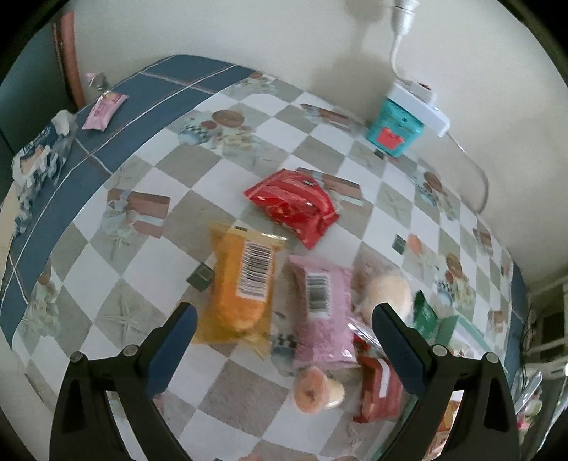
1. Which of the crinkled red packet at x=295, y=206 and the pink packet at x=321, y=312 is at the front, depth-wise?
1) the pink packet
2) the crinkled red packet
1)
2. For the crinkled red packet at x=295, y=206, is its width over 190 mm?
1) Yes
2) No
2)
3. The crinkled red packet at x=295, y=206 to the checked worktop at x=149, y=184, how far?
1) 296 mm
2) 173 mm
2)
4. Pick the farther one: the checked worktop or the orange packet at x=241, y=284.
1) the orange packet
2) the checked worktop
2)
